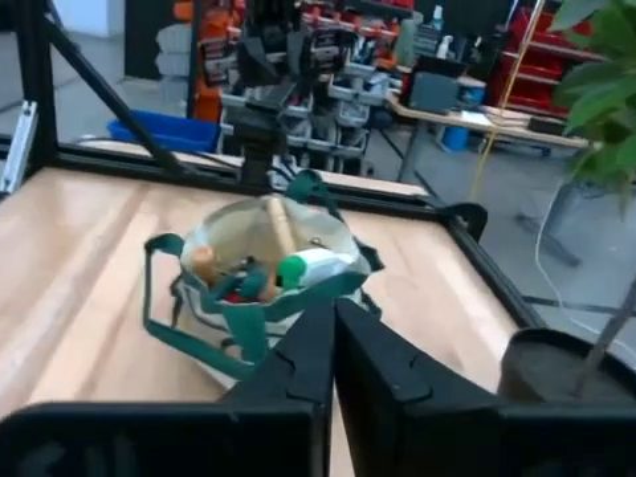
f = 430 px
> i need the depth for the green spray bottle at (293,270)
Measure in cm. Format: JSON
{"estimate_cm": 30.5}
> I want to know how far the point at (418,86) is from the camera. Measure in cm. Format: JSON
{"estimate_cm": 216.1}
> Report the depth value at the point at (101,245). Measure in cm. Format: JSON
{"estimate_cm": 53.8}
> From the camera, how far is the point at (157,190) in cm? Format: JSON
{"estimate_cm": 70.5}
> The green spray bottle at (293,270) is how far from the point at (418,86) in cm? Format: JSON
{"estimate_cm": 207.4}
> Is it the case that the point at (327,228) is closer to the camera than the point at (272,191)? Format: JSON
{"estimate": true}
